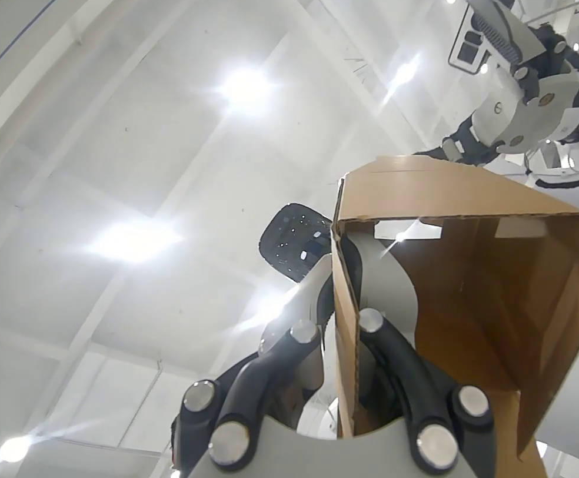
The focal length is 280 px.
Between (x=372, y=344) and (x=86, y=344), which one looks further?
(x=86, y=344)

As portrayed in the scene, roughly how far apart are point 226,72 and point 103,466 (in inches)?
251.47

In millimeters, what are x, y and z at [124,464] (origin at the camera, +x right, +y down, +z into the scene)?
(-2779, 3773, 4703)

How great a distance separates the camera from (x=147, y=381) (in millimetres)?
4399

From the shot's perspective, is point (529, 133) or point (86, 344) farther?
point (86, 344)

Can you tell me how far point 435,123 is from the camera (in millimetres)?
4196

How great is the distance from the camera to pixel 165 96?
12.182ft

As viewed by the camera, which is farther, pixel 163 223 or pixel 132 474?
pixel 132 474

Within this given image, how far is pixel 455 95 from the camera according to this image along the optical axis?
13.569 ft

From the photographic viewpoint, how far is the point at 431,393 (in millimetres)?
62

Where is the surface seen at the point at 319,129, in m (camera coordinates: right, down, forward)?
(0.456, -1.544, 4.027)

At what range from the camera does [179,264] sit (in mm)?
4119

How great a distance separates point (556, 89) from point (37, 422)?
6.375 meters

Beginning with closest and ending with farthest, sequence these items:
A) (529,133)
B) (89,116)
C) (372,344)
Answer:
1. (372,344)
2. (529,133)
3. (89,116)

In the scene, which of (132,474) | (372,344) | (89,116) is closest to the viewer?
(372,344)

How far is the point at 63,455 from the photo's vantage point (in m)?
4.459

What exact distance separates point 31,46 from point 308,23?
3137mm

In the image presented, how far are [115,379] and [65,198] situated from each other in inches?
104.42

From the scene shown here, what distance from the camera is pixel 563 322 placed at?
0.291 ft

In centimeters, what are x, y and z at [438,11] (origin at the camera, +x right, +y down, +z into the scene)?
(211.9, -326.8, 381.3)

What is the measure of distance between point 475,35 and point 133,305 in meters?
4.680

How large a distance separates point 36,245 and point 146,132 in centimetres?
200.7

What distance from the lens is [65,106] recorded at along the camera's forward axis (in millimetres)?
3636
